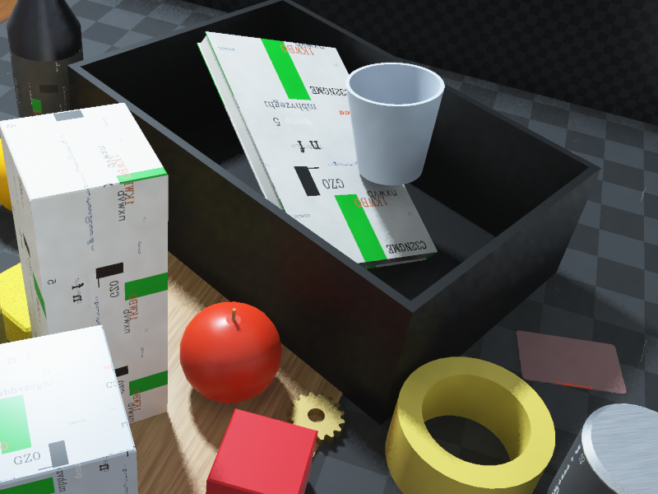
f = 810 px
Along the viewing axis, the book at (311, 147) lies beyond the gear at (320, 409) by 0.106 m.
The box at (94, 239) has a depth from the camera of 0.449 m.
The distance between the camera and the spot at pixel (638, 482) comes out to 0.459 m.
